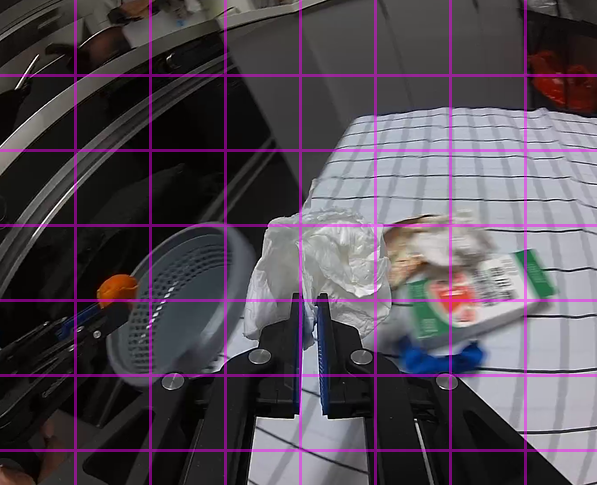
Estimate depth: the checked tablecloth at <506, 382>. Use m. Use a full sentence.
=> The checked tablecloth at <506, 382> lies at roughly 0.132 m from the camera.
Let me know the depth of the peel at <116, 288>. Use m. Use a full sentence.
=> The range from the camera to the peel at <116, 288> is 0.172 m.
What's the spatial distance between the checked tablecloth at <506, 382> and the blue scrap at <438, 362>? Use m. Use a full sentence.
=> A straight line from the checked tablecloth at <506, 382> to the blue scrap at <438, 362> would be 0.060 m long.
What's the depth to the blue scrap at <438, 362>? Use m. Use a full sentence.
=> The photo places the blue scrap at <438, 362> at a depth of 0.154 m.
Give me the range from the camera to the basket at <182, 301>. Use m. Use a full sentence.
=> Looking through the camera, the basket at <182, 301> is about 0.467 m away.
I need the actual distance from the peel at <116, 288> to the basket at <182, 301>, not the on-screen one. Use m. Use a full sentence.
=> The vector from the peel at <116, 288> to the basket at <182, 301> has a length of 0.314 m.
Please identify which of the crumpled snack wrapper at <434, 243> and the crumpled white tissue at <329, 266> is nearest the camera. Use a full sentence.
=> Comparing the crumpled snack wrapper at <434, 243> and the crumpled white tissue at <329, 266>, the smaller distance from the camera belongs to the crumpled white tissue.
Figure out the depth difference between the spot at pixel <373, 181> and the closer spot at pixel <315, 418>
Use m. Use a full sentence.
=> Taking the spot at pixel <315, 418> as the reference, the spot at pixel <373, 181> is farther away by 0.171 m.
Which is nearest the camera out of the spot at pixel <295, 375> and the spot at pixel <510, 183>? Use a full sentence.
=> Comparing the spot at pixel <295, 375> and the spot at pixel <510, 183>, the smaller distance from the camera belongs to the spot at pixel <295, 375>.
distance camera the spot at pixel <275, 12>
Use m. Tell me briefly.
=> The spot at pixel <275, 12> sits 0.709 m from the camera.
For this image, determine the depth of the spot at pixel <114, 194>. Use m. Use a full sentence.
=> The spot at pixel <114, 194> is at a depth of 0.410 m.
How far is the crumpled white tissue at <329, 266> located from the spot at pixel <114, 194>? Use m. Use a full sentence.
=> The 3D distance between the crumpled white tissue at <329, 266> and the spot at pixel <114, 194> comes to 0.460 m.
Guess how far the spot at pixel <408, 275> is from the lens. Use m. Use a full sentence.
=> The spot at pixel <408, 275> appears at a camera distance of 0.227 m.
